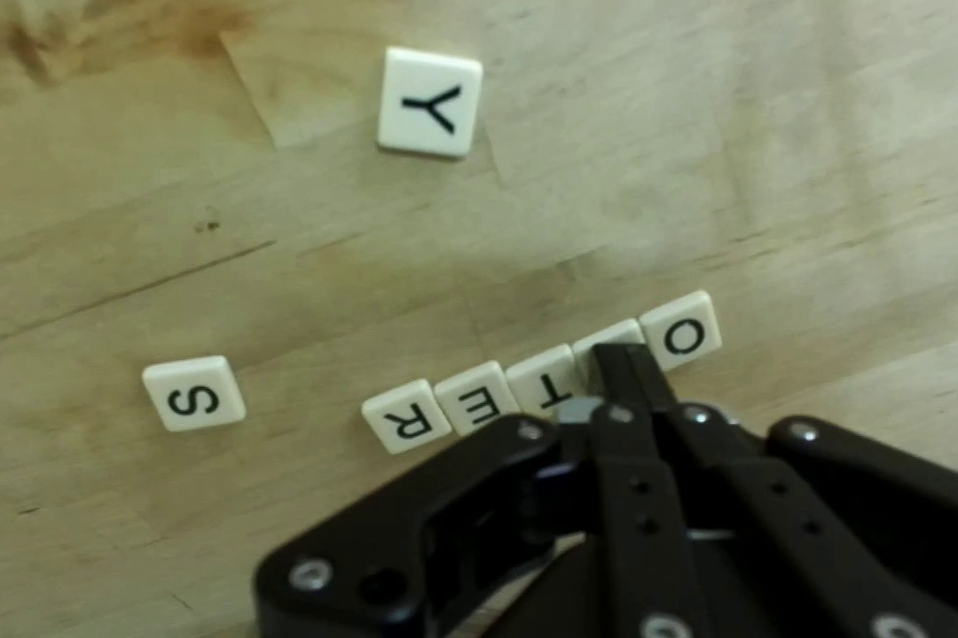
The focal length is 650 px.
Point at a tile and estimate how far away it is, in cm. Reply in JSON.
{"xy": [433, 82], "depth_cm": 12.9}
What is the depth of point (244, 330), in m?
0.154
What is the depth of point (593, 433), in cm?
12.1
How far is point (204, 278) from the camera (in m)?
0.145
